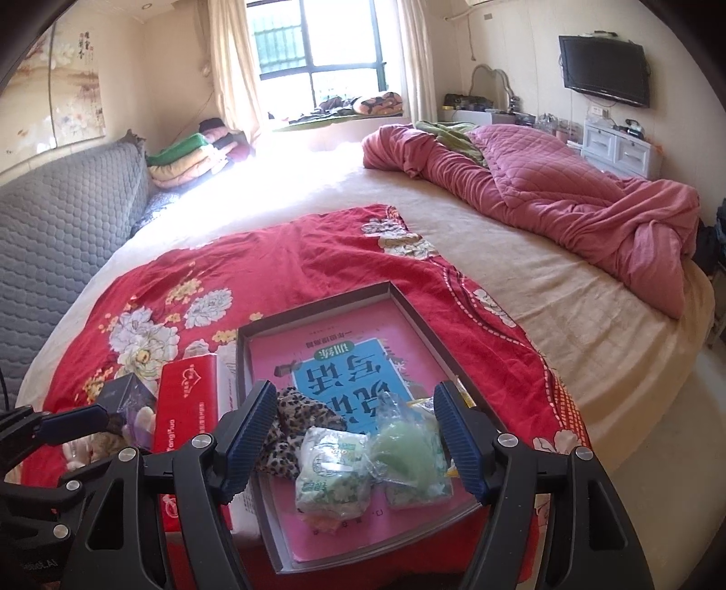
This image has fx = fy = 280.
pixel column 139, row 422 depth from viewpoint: 219 mm
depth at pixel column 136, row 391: 268 mm
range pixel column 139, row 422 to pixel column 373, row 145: 1137 mm
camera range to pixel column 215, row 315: 440 mm
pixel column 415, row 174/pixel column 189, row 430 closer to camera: Pixel column 189, row 430
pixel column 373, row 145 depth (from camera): 986 mm
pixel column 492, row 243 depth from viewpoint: 517 mm
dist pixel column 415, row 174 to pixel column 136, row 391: 982 mm
